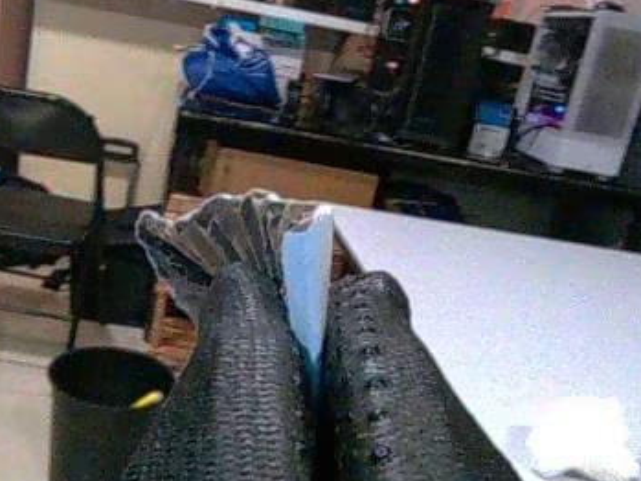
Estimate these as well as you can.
Prompt: Please report the distance between the lens and point column 502, row 461. (Unit: centimetres)
Response: 6.9

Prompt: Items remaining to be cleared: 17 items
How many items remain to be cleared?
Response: 17 items

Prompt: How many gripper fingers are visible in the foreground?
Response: Two

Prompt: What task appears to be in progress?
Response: The gripper is holding a crumpled wrapper, apparently to clear it from the table.

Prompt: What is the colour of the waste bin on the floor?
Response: Black

